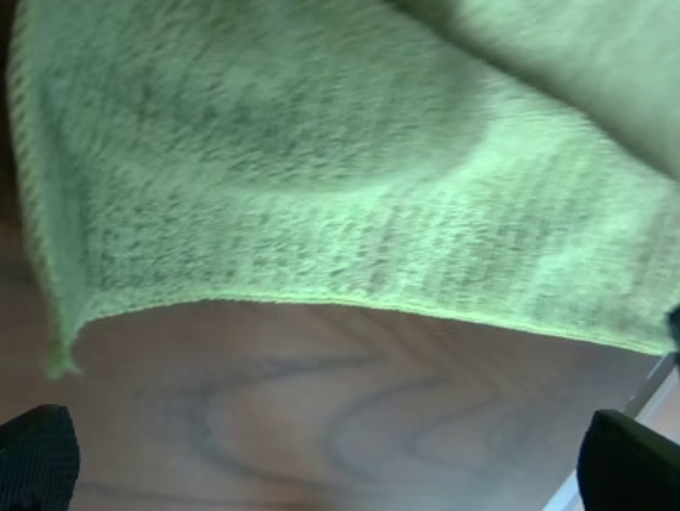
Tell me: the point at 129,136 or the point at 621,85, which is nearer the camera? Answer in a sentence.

The point at 129,136 sits closer.

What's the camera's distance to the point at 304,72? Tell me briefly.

12.7 centimetres from the camera.

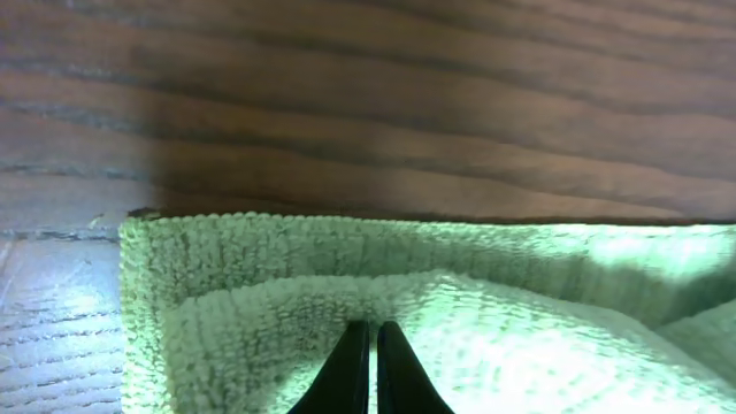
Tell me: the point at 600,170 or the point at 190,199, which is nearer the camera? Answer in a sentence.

The point at 190,199 sits closer.

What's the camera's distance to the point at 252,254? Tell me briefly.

9.8 centimetres from the camera.

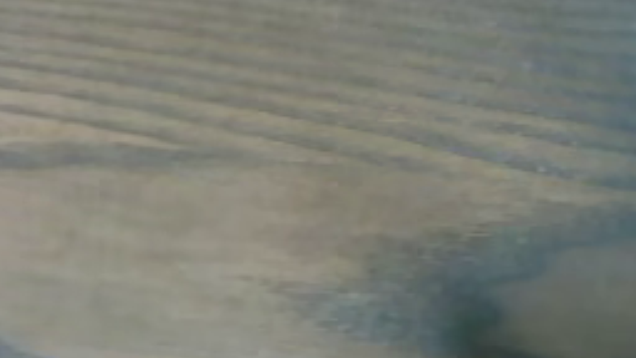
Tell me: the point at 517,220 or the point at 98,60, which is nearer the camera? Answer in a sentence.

The point at 517,220 sits closer.

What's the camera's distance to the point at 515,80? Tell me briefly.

22.3 centimetres from the camera.

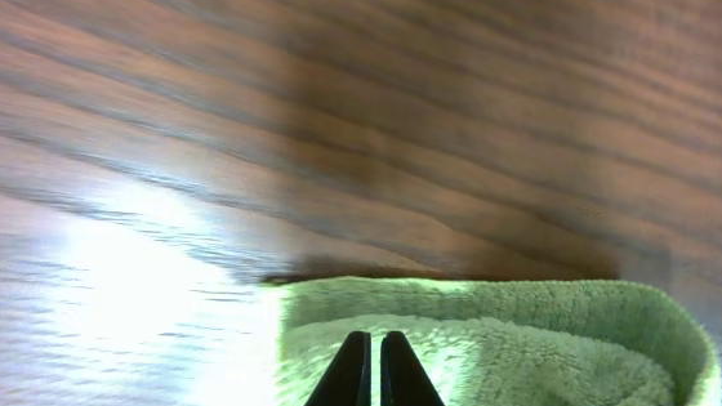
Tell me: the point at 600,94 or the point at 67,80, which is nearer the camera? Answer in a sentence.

The point at 67,80 sits closer.

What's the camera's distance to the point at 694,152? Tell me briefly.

14.8 centimetres from the camera.

